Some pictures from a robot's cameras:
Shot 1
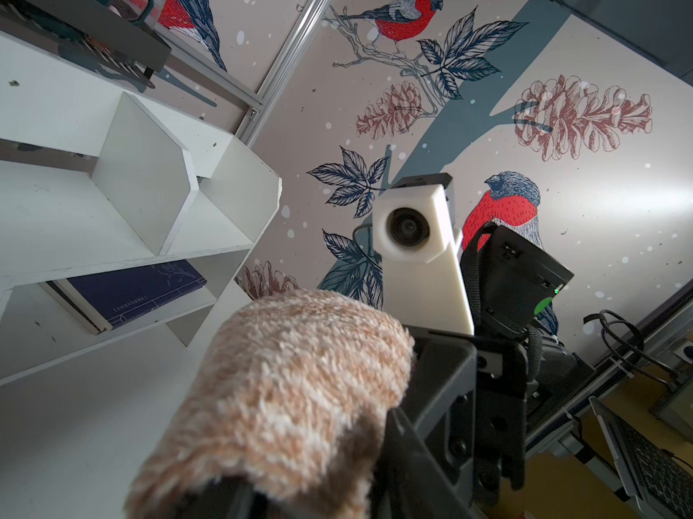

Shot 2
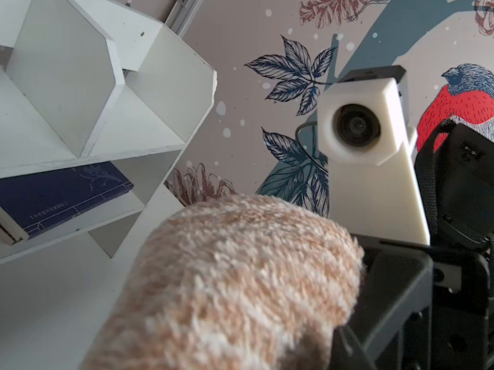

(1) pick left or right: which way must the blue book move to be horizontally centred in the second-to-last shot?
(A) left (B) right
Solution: B
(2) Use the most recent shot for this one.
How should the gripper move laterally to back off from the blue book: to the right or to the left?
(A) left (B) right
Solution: B
